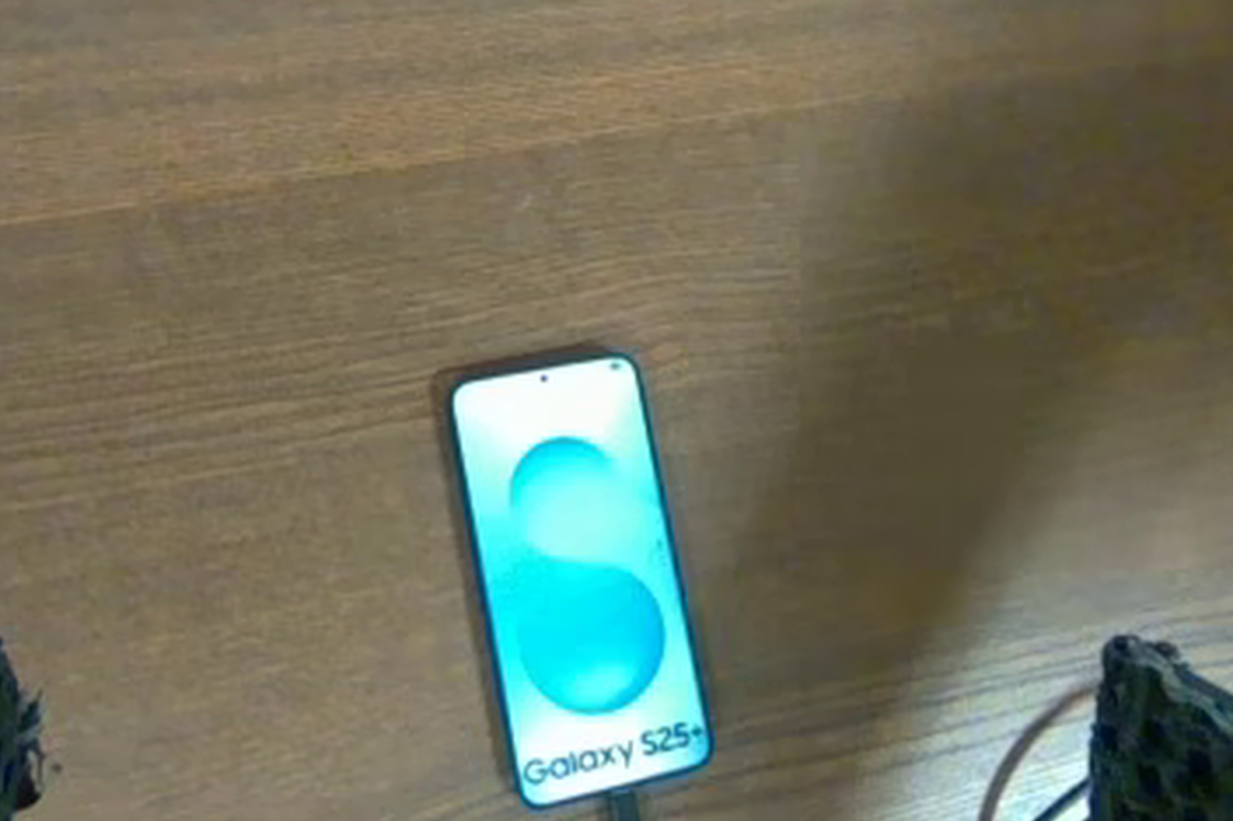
Length of the phone?
15.9 cm
I'd like to know the width of the phone.
7.4 cm
